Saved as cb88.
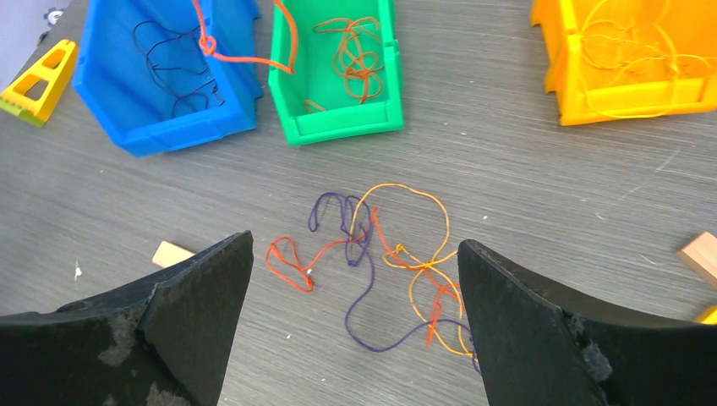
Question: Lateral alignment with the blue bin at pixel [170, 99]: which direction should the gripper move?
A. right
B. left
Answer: B

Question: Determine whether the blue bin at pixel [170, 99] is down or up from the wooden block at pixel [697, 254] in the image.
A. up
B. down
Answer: A

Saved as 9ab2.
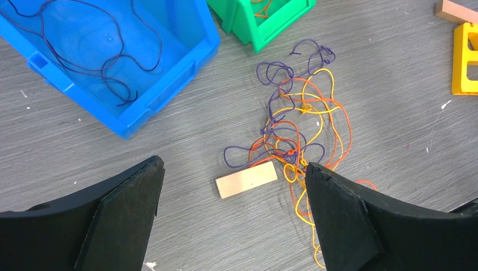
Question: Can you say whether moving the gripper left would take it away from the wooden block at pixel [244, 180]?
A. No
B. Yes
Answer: B

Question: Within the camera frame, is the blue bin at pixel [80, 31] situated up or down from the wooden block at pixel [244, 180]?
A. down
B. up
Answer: B

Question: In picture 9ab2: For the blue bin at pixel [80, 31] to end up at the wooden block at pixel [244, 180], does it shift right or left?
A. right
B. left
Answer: A

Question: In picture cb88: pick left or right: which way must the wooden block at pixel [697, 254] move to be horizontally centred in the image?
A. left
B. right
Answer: A

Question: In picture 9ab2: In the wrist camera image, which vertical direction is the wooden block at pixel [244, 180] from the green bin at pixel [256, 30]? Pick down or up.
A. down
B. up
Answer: A

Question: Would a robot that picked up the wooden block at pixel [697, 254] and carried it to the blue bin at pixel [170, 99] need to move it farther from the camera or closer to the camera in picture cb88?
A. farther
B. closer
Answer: A

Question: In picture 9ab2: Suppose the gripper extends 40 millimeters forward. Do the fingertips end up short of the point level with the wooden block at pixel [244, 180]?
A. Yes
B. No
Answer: A

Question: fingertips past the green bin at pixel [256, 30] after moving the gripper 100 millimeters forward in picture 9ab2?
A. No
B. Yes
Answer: A

